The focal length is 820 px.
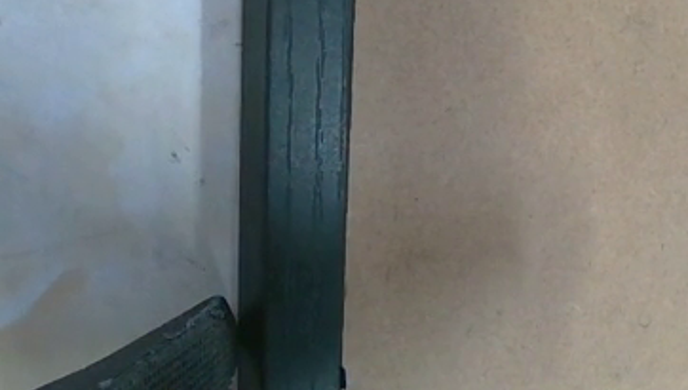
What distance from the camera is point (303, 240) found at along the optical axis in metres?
0.154

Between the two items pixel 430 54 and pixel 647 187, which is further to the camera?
pixel 647 187

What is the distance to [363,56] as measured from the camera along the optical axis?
0.158 metres

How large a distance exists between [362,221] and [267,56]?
37 millimetres

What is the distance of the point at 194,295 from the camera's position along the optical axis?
0.511 ft

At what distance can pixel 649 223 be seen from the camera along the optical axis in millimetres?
193

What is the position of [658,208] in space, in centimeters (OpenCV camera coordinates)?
(7.8, 0.3, 19.4)

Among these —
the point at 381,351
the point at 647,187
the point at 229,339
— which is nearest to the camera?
the point at 229,339

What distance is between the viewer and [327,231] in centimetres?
15.6

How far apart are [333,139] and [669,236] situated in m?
0.096

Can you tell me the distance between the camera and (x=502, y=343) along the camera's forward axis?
0.181 m

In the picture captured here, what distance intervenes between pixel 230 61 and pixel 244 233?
31 mm

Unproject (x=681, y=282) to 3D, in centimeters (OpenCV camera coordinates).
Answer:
(8.7, 2.3, 20.1)

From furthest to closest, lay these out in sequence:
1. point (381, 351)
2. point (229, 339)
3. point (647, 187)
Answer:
1. point (647, 187)
2. point (381, 351)
3. point (229, 339)

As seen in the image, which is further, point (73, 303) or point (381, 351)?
point (381, 351)

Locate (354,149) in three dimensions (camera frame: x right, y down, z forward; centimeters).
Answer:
(0.3, -0.9, 16.0)

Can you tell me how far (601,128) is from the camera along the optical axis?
0.601ft

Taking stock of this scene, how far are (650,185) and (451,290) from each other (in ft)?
0.194

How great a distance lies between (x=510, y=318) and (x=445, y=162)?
4.0 centimetres

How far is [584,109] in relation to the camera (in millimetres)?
181

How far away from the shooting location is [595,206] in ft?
0.609

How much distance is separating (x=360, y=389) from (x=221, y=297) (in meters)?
0.037
